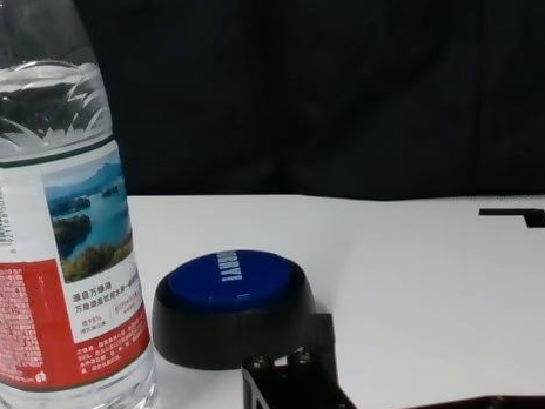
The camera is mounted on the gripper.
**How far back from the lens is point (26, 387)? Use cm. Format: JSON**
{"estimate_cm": 27.4}

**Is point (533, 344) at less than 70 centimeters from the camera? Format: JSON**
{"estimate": true}

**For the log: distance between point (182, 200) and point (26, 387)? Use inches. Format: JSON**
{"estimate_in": 14.3}

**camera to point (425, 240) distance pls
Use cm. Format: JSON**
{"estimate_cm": 48.6}

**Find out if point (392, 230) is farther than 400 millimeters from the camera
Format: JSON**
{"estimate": true}

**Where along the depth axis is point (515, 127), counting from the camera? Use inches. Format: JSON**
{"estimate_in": 20.9}

